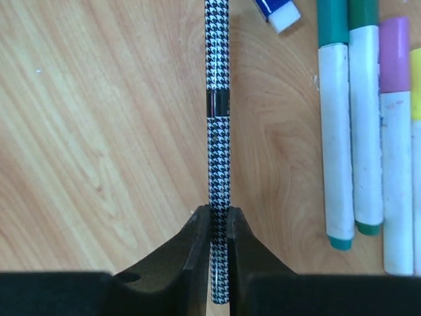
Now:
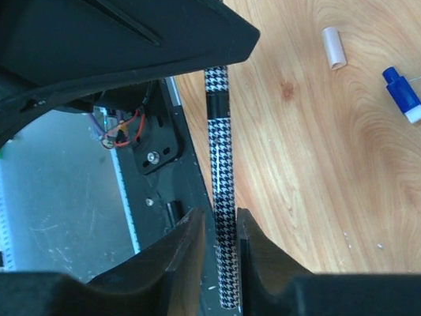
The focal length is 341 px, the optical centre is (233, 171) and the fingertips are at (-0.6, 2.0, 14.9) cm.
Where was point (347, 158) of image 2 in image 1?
[183, 96]
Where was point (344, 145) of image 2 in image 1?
[176, 75]
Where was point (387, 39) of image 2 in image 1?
out of view
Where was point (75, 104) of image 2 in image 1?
out of view
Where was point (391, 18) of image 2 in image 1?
out of view
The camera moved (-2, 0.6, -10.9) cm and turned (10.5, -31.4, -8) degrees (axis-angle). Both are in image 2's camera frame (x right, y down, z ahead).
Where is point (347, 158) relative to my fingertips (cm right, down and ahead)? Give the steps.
Same point in image 1: (183, 96)
Lens distortion: small
Without the rotation = (183, 96) rotated by (-10.5, 31.4, 8) degrees = (384, 165)
Disparity in x = 384 − 347 = 37 px
Pixels from centre = 384 − 233 = 151 px
Depth = (focal length × move right − pixels from centre × move ahead) / disparity = (341 × (-2) − 151 × (-10.9)) / 37 = (-682 − (-1645.9)) / 37 = 963.9 / 37 = 26.1 cm
Right of the camera = (x − centre x) × depth / focal length = (347 − 233) × 26.1 / 341 = 8.7 cm
Down from the camera = (y − centre y) × depth / focal length = (158 − 171) × 26.1 / 341 = -1.0 cm
Offset = (right, down, depth) − fingertips = (8.7, -1.0, 26.1) − (-0.6, 2.0, 14.9) = (9.3, -3.0, 11.2) cm
Is that point where the fingertips would close? no
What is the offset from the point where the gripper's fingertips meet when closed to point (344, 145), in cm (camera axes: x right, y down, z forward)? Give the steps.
Same point in image 1: (176, 75)
Lens distortion: small
Without the rotation = (176, 75) rotated by (-10.5, 31.4, 8) degrees = (379, 143)
Disparity in x = 379 − 344 = 35 px
Pixels from centre = 379 − 233 = 146 px
Depth = (focal length × move right − pixels from centre × move ahead) / disparity = (341 × (-2) − 146 × (-10.9)) / 35 = (-682 − (-1591.4)) / 35 = 909.4 / 35 = 26.0 cm
Right of the camera = (x − centre x) × depth / focal length = (344 − 233) × 26.0 / 341 = 8.5 cm
Down from the camera = (y − centre y) × depth / focal length = (145 − 171) × 26.0 / 341 = -2.0 cm
Offset = (right, down, depth) − fingertips = (8.5, -2.0, 26.0) − (-0.6, 2.0, 14.9) = (9.1, -4.0, 11.1) cm
Is that point where the fingertips would close? no
